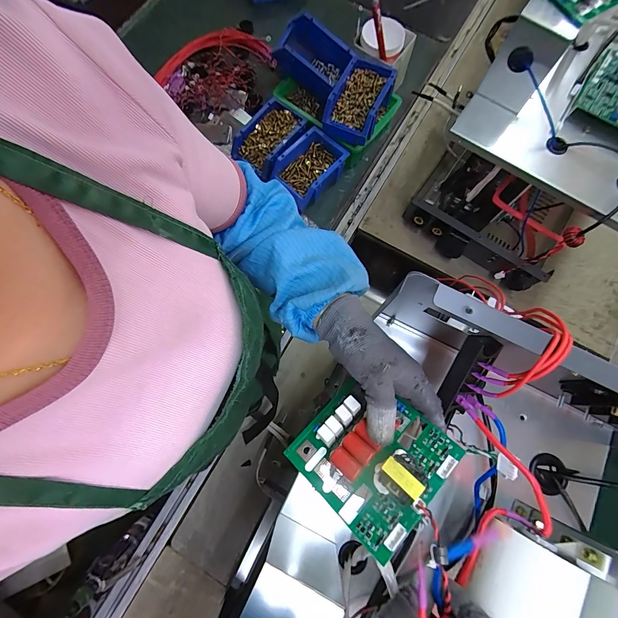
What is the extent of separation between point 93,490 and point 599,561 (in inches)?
15.27

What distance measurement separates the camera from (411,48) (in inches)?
29.04

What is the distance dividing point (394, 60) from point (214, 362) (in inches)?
32.19

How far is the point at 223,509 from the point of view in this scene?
605mm

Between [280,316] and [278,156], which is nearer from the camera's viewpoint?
[280,316]

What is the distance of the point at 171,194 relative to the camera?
21.6cm

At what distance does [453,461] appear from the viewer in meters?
0.280

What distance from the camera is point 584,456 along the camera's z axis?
1.289 feet

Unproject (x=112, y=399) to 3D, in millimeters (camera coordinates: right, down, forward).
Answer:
(-121, 56, 198)

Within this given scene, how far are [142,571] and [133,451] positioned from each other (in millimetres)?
554

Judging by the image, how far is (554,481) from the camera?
363 mm

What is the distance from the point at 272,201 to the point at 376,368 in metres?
0.210

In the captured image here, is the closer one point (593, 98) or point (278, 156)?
point (593, 98)

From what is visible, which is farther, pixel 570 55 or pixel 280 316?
pixel 570 55

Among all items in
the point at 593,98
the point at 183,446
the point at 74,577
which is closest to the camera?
the point at 183,446

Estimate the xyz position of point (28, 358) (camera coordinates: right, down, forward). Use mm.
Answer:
(-139, 25, 160)

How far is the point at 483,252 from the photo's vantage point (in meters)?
0.653

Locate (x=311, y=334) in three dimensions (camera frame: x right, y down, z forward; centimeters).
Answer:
(0.3, 2.8, 36.5)

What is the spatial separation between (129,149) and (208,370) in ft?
0.515

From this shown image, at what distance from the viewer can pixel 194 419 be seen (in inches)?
9.74

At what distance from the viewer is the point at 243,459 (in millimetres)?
627

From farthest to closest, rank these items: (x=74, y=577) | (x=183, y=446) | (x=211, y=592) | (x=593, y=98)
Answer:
(x=74, y=577) → (x=211, y=592) → (x=593, y=98) → (x=183, y=446)

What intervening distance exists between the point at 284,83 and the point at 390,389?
0.747m
